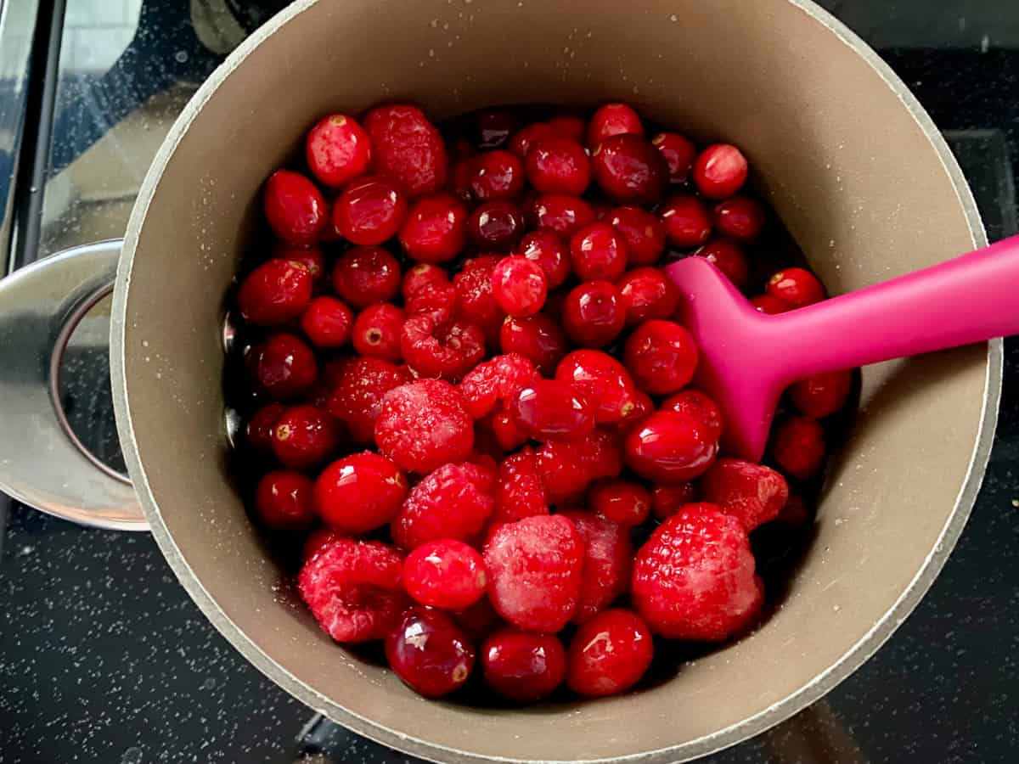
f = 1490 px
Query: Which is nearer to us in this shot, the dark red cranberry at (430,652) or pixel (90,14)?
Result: The dark red cranberry at (430,652).
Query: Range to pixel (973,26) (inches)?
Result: About 14.1 in.
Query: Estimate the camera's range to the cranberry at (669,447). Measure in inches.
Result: About 11.2 in.
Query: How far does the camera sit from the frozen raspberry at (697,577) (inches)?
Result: About 10.8 in.
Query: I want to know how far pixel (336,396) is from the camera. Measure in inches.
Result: About 11.9 in.
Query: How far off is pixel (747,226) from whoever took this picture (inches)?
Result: About 12.6 in.
